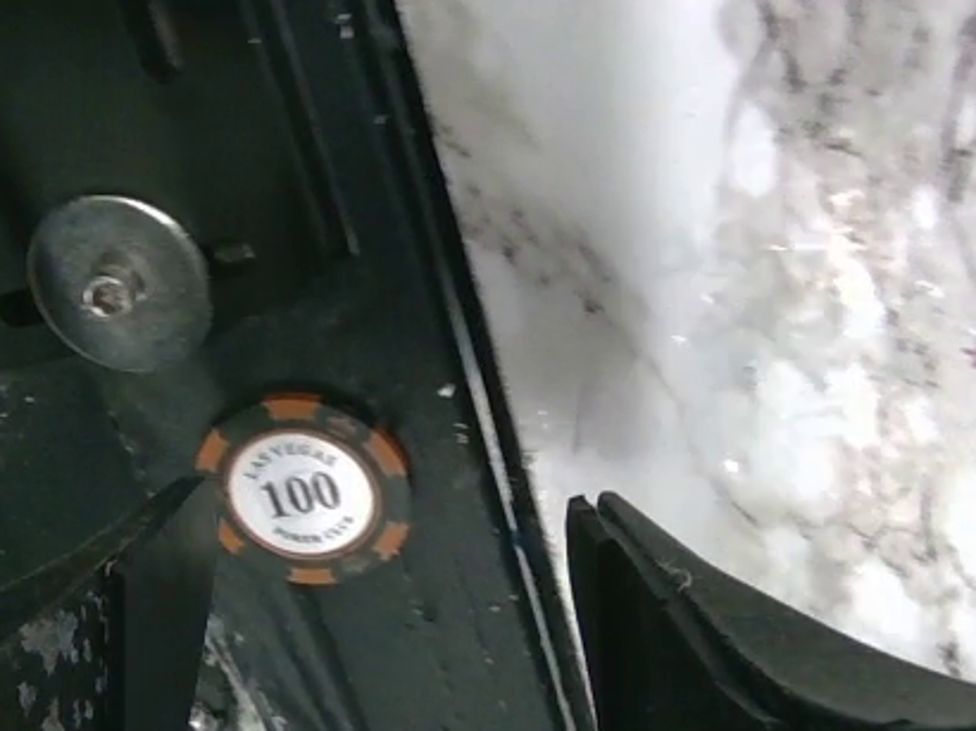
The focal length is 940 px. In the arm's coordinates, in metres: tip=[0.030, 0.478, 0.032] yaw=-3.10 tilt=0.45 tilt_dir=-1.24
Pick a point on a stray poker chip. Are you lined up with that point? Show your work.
Stray poker chip: pixel (315, 491)
Where the gripper would land: (410, 463)
Gap right in the image ≈ -0.017 m
Gap up in the image ≈ -0.006 m
Image right, in the arm's axes = (cos(yaw), sin(yaw)) = (cos(-3.10), sin(-3.10)) = (-0.999, -0.042)
Image up, in the arm's axes = (-sin(yaw), cos(yaw)) = (0.042, -0.999)
Move = gap right * image right + gap up * image up = -0.017 * (-0.999, -0.042) + (-0.006) * (0.042, -0.999) = (0.017, 0.007) m
Goal = tip + move = (0.030, 0.478) + (0.017, 0.007) = (0.047, 0.485) m
Distance to move = sqrt(0.017^2 + 0.007^2) = 0.018 m
Lined up (within 0.02 m)? 0.018 < 0.02, so yes
